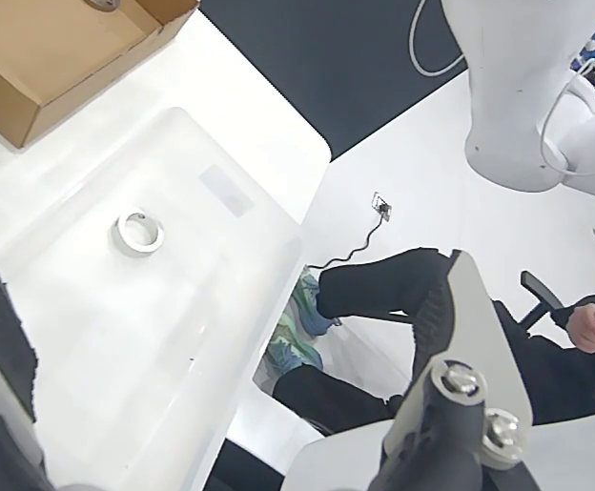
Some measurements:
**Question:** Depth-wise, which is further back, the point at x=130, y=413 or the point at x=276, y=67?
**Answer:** My answer is the point at x=276, y=67.

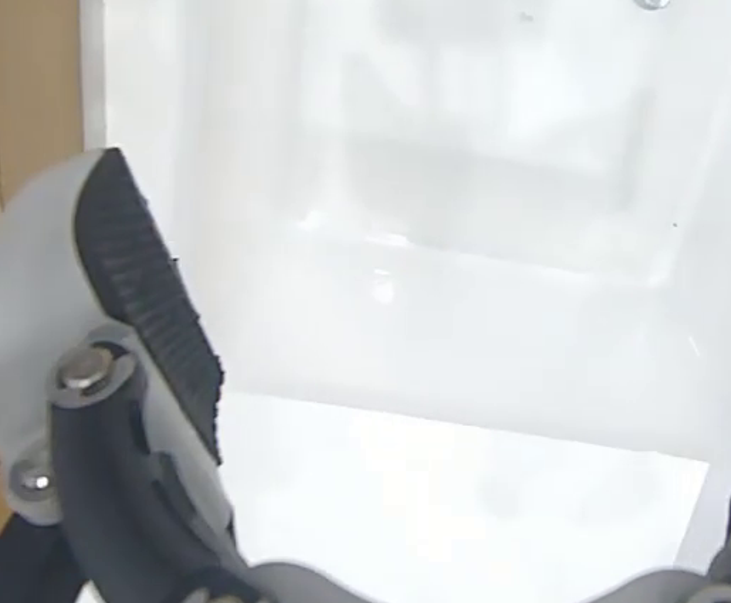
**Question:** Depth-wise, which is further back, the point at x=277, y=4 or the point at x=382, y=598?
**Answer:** My answer is the point at x=382, y=598.

